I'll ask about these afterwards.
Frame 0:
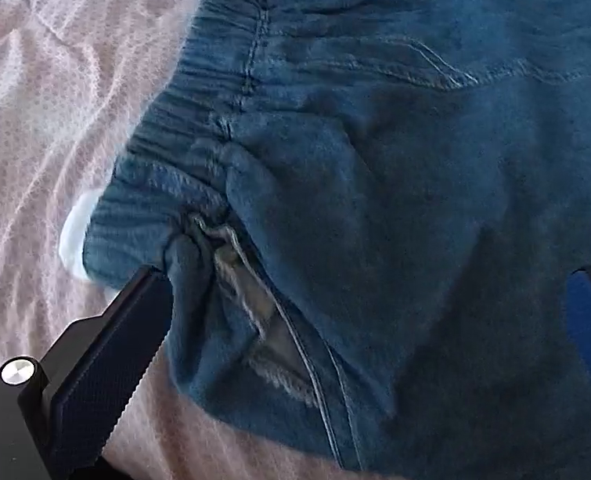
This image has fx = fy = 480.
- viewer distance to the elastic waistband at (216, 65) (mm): 195
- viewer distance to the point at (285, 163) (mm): 174
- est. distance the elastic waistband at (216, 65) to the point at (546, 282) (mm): 159
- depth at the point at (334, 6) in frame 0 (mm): 228
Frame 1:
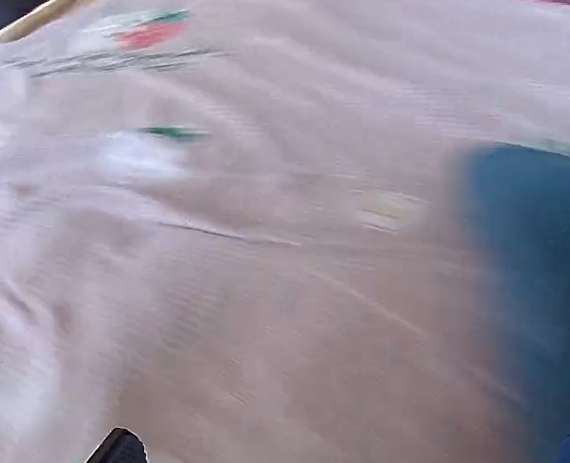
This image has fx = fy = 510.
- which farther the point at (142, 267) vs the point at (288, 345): point at (142, 267)
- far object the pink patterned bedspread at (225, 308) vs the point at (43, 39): point at (43, 39)
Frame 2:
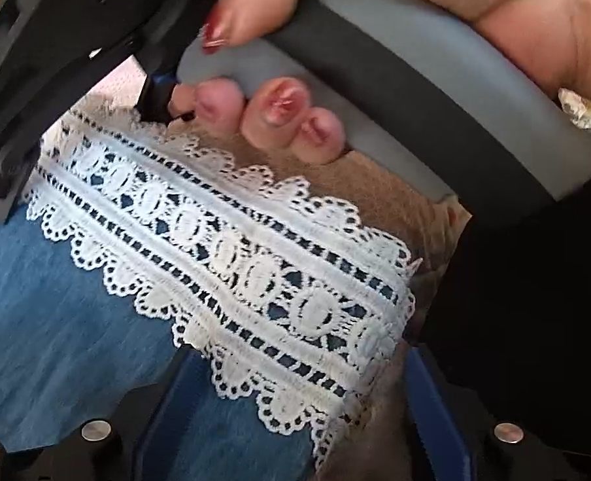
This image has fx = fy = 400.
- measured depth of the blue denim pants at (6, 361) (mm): 122
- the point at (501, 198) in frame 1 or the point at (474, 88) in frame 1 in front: point at (501, 198) in frame 1
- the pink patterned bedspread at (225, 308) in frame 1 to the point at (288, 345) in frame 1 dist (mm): 33
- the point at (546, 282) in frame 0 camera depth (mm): 159
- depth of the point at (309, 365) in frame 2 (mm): 114
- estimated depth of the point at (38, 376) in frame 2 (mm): 117
